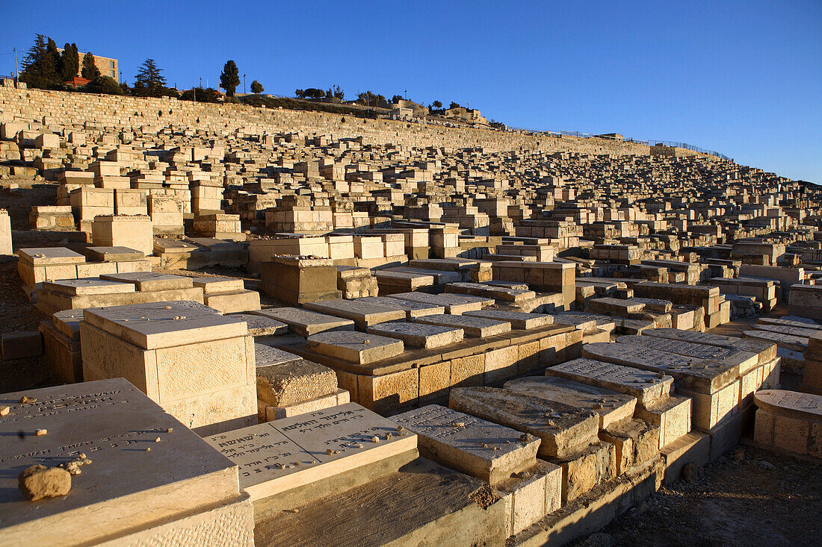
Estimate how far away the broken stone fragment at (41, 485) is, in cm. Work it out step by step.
Endpoints: (18, 486), (71, 476)
True size ≈ 16.6 cm
Size in the image = √((71 - 18)² + (486 - 476)²) = 54 px
Focal length ≈ 530 px
Distance from the camera = focal length · true size / size in the image = 530 · 16.6 / 54 = 162.9 cm
